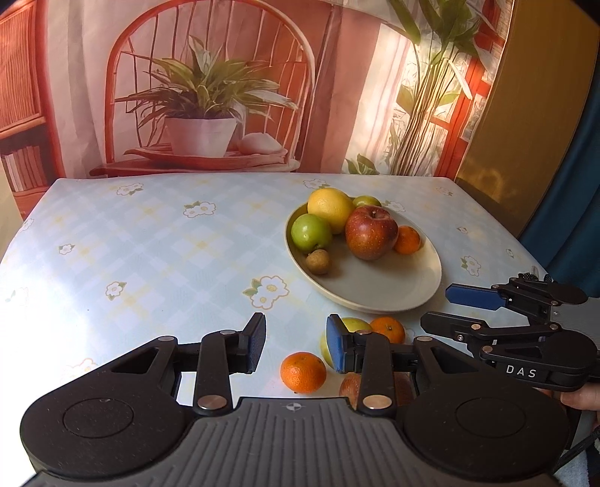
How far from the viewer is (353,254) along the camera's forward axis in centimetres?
33.4

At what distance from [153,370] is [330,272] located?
9.88 inches

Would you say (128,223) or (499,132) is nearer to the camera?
(128,223)

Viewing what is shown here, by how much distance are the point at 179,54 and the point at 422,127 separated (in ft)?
1.870

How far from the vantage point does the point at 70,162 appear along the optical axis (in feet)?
1.402

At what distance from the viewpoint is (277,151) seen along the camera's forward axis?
22.18 inches

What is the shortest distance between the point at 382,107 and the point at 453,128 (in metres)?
0.240

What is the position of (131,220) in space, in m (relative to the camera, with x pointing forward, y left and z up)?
(0.330, 0.218, 0.044)

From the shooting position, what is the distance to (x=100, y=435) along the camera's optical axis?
1.57 inches

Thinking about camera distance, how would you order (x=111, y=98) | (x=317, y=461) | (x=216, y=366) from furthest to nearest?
(x=111, y=98)
(x=216, y=366)
(x=317, y=461)

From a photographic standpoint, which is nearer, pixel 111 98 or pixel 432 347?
pixel 432 347

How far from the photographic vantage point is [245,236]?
1.109ft

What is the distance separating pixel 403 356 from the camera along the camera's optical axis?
90 millimetres

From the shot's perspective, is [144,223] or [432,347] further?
[144,223]

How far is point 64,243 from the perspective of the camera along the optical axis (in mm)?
276

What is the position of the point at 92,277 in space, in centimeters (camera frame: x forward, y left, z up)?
(25.1, 22.3, -2.7)

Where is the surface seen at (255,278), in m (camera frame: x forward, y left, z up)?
(0.292, 0.041, -0.027)

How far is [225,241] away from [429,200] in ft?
1.284

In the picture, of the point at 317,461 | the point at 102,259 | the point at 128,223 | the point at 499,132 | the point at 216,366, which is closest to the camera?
the point at 317,461

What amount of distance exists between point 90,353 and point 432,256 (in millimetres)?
394

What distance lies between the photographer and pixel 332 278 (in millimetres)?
301

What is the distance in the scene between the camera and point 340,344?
110 millimetres

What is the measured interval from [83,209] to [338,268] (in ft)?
1.231
